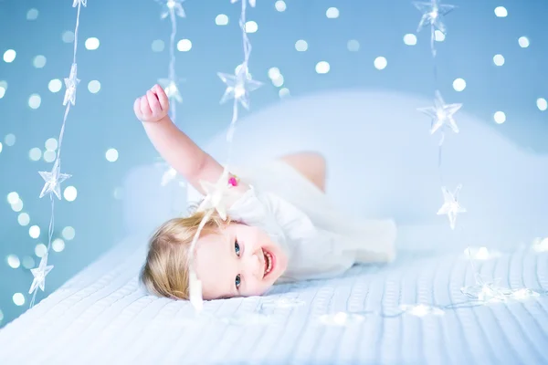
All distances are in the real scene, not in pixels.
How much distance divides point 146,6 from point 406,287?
1351 mm

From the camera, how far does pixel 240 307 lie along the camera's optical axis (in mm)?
1332

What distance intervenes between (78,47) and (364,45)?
94 cm

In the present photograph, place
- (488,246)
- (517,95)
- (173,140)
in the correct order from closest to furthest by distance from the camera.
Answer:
(173,140), (488,246), (517,95)

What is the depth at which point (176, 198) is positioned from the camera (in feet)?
7.75

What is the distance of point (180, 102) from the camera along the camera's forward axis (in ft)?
7.77

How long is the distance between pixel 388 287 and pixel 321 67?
1.07 meters

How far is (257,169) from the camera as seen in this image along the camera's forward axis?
2039mm

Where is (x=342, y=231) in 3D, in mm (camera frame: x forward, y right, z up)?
(1922, 187, -134)

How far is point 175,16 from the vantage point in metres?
2.29

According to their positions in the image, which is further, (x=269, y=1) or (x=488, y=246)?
(x=269, y=1)

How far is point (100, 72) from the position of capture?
2.29 metres

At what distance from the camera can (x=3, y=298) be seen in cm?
205

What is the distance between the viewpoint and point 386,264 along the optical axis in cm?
180

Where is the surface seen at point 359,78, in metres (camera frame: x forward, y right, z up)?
(2.36, 0.29, 0.35)

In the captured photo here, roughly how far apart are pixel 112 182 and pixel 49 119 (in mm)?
282

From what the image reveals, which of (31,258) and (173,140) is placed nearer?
(173,140)

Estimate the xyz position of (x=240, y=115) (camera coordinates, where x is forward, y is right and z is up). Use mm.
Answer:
(2355, -112, 226)

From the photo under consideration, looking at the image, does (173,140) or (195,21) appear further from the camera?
(195,21)

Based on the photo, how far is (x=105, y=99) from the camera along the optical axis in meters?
2.30

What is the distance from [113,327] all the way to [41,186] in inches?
42.5

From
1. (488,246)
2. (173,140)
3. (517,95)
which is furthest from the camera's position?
(517,95)

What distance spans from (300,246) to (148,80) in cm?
92
